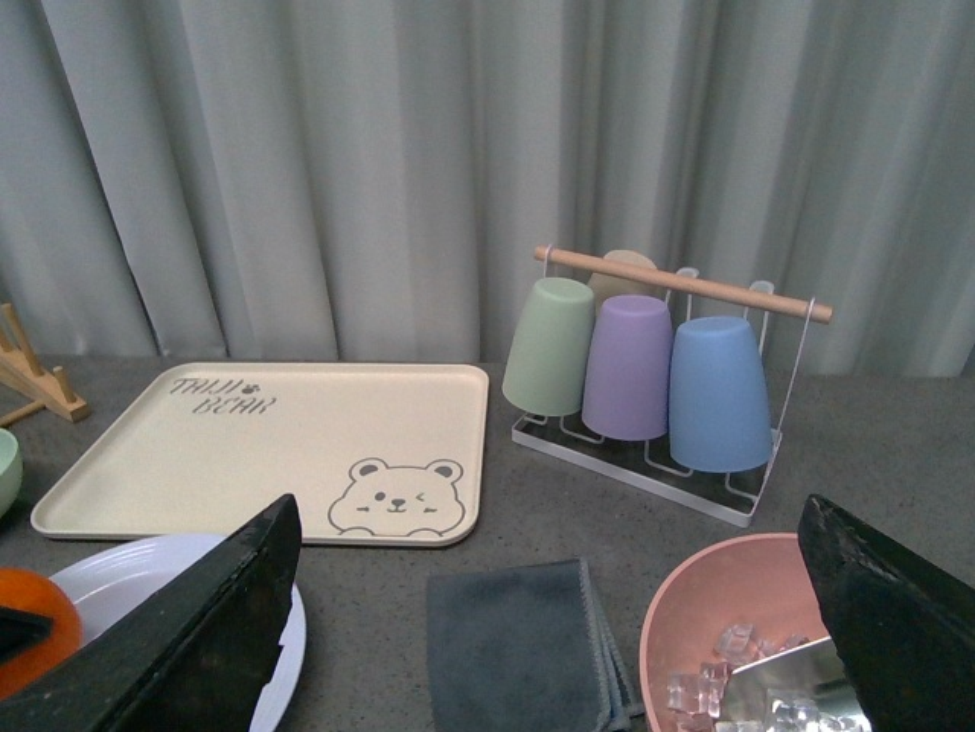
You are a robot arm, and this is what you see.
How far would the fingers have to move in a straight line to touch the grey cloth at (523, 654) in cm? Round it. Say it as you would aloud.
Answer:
thirty-three centimetres
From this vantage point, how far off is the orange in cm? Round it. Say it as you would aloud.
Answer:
thirty-six centimetres
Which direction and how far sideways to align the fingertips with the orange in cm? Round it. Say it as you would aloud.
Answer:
left twenty-nine centimetres
